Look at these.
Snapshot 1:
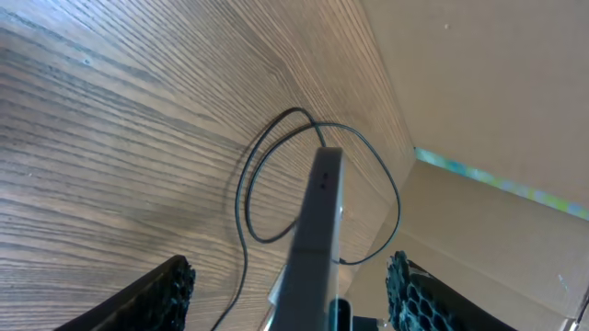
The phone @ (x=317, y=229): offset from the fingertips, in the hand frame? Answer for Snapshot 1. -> Right 1 cm, up 4 cm and back 2 cm
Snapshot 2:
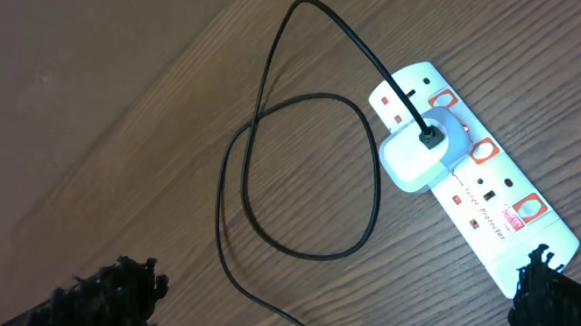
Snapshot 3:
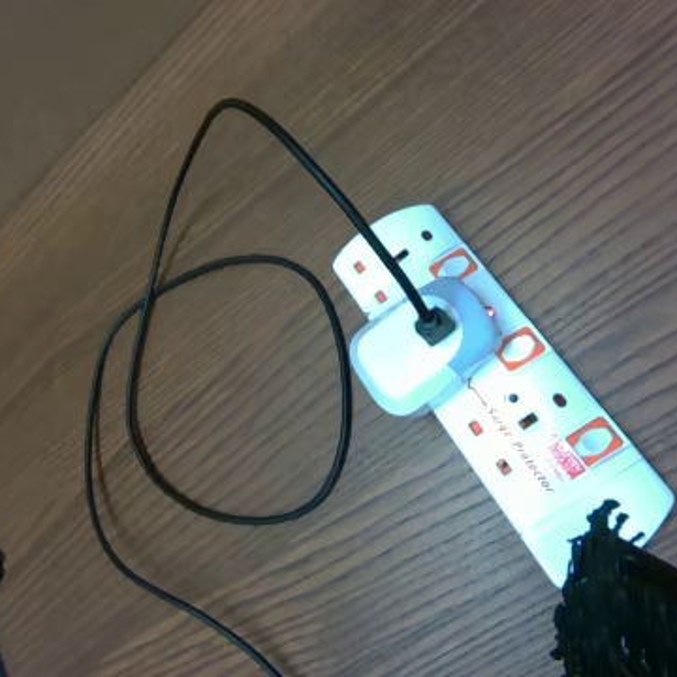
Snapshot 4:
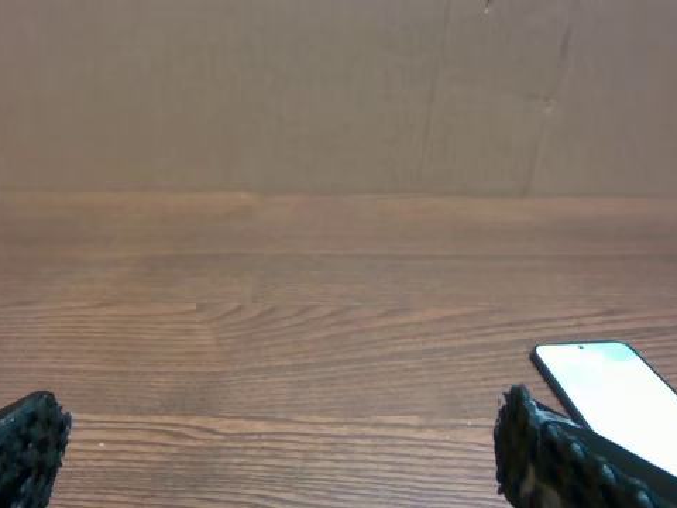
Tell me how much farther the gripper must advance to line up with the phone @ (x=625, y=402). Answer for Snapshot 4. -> 16 cm
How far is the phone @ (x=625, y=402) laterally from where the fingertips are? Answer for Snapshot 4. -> Right 22 cm
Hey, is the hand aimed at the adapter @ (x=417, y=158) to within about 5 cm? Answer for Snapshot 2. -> No
